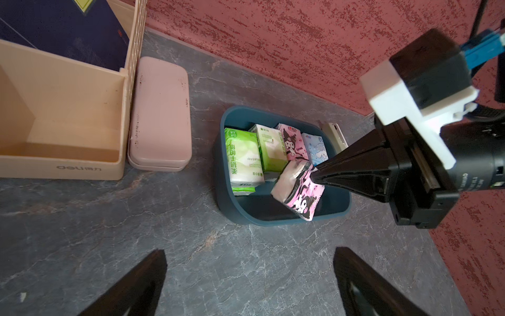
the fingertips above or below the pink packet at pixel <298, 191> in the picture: below
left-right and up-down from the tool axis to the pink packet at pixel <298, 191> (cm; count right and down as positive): [5, 3]
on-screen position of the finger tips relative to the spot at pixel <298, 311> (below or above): above
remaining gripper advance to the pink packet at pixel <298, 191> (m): 0.10
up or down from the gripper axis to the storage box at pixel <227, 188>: down
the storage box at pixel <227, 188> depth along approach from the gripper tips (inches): 4
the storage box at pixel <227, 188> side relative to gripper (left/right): left
